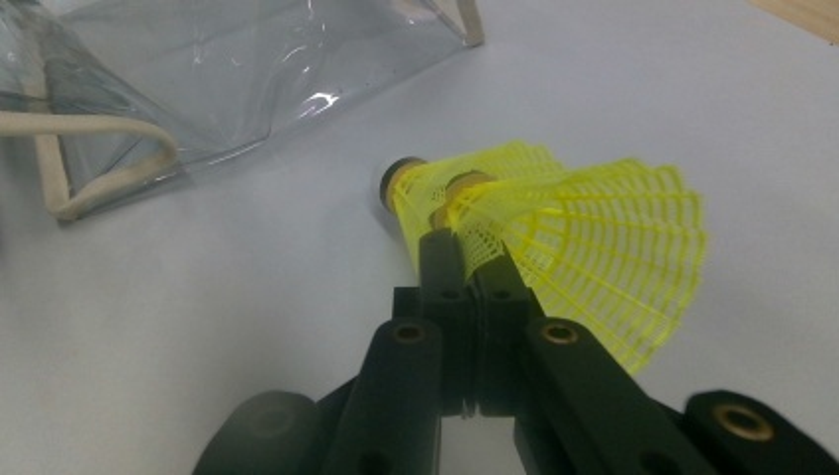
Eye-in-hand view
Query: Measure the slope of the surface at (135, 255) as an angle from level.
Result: About 0°.
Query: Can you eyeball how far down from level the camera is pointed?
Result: About 60°.
